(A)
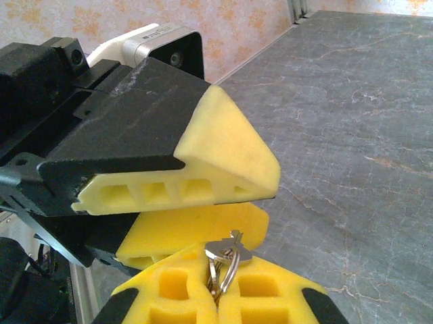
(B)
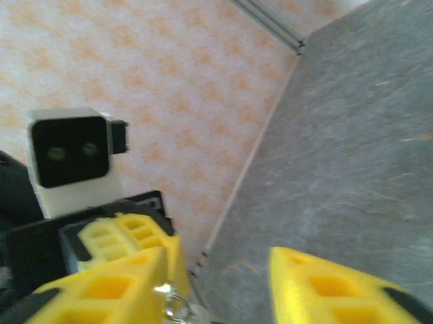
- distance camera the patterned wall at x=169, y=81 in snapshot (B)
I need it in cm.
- 67.3 cm
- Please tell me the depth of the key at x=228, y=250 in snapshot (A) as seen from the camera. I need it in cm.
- 8.2 cm
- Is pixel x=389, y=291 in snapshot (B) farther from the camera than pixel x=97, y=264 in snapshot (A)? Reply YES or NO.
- NO
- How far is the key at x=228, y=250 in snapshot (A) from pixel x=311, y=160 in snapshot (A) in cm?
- 31.2 cm
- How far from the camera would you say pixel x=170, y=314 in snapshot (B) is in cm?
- 11.1 cm
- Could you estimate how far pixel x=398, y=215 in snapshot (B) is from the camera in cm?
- 30.1 cm
